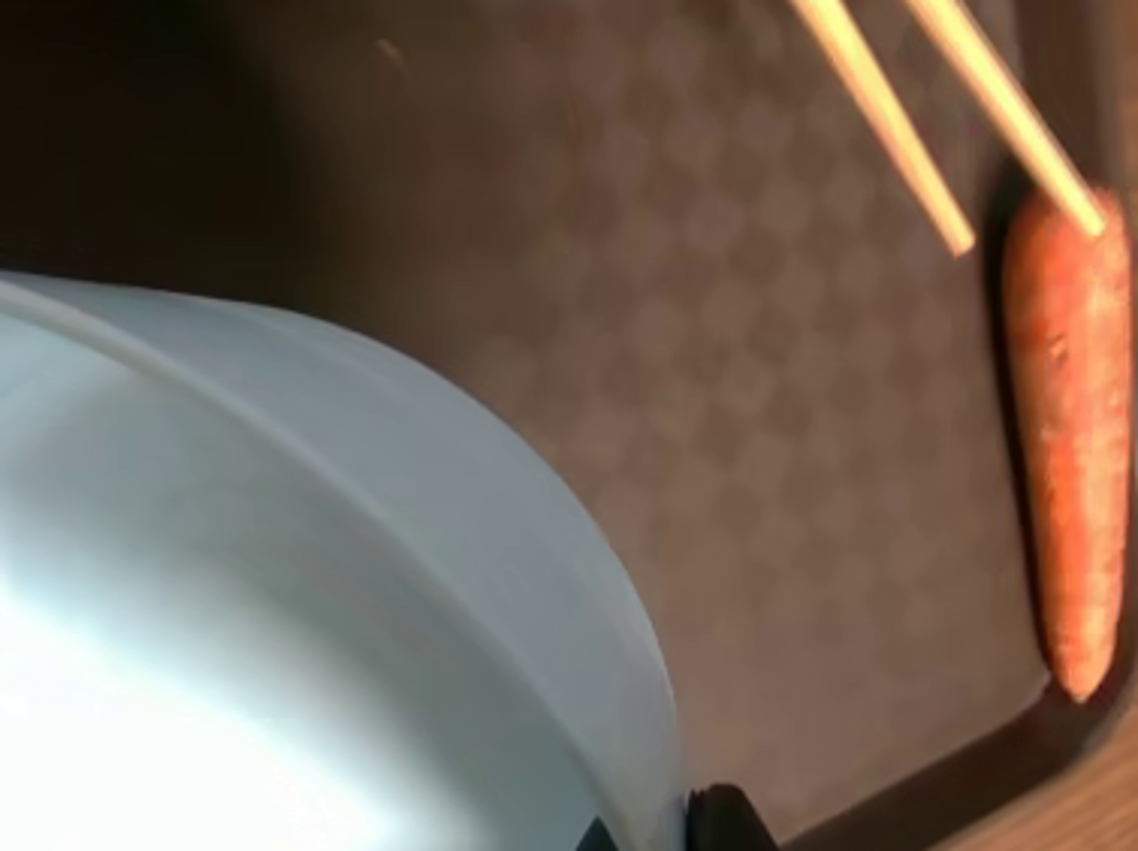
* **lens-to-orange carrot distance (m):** 0.221
